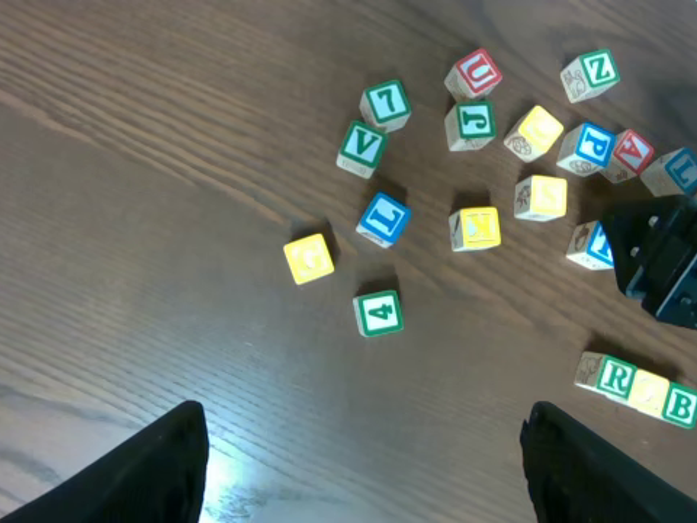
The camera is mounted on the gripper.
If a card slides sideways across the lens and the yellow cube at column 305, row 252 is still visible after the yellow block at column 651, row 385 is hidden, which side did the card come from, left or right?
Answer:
right
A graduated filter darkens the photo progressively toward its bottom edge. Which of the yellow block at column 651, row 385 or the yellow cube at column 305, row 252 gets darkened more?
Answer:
the yellow block
